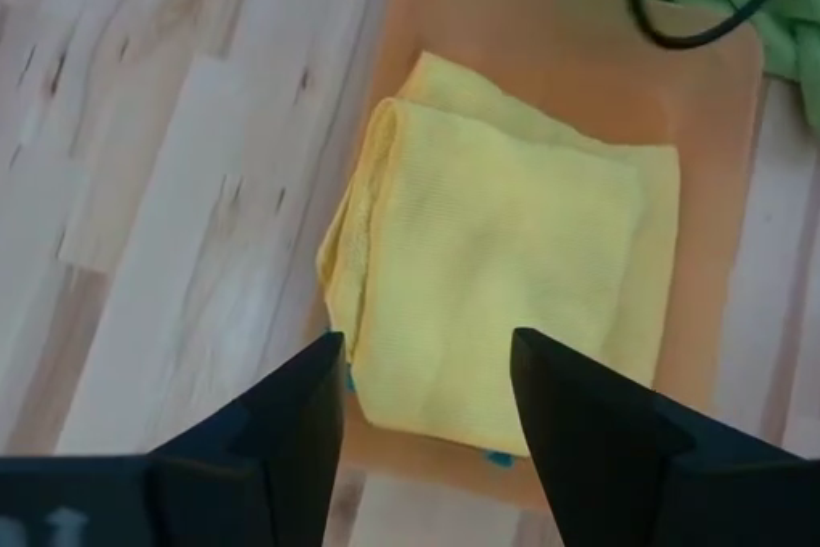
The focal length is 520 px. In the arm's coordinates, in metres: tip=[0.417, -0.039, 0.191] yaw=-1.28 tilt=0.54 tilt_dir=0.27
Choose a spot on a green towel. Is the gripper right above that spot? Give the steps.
Green towel: pixel (817, 23)
Going straight down, the gripper lands at: (397, 361)
Error right in the picture: about 0.244 m
Error up in the picture: about 0.188 m
Picture right, in the arm's axes = (cos(yaw), sin(yaw)) = (cos(-1.28), sin(-1.28)) = (0.287, -0.958)
Picture up, in the arm's axes = (-sin(yaw), cos(yaw)) = (0.958, 0.287)
Move = error right * picture right + error up * picture up = 0.244 * (0.287, -0.958) + 0.188 * (0.958, 0.287) = (0.250, -0.180) m
Target = tip + move = (0.417, -0.039) + (0.250, -0.180) = (0.667, -0.219) m
Distance to move = sqrt(0.250^2 + (-0.180)^2) = 0.308 m
Lined up (within 0.02 m)? 0.308 >= 0.02, so no
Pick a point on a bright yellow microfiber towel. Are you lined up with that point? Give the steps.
Bright yellow microfiber towel: pixel (504, 232)
Going straight down, the gripper lands at: (397, 361)
Error right in the picture: about 0.056 m
Error up in the picture: about 0.064 m
Picture right, in the arm's axes = (cos(yaw), sin(yaw)) = (cos(-1.28), sin(-1.28)) = (0.287, -0.958)
Picture up, in the arm's axes = (-sin(yaw), cos(yaw)) = (0.958, 0.287)
Move = error right * picture right + error up * picture up = 0.056 * (0.287, -0.958) + 0.064 * (0.958, 0.287) = (0.077, -0.035) m
Target = tip + move = (0.417, -0.039) + (0.077, -0.035) = (0.494, -0.074) m
Distance to move = sqrt(0.077^2 + (-0.035)^2) = 0.085 m
Lined up (within 0.02 m)? 0.085 >= 0.02, so no
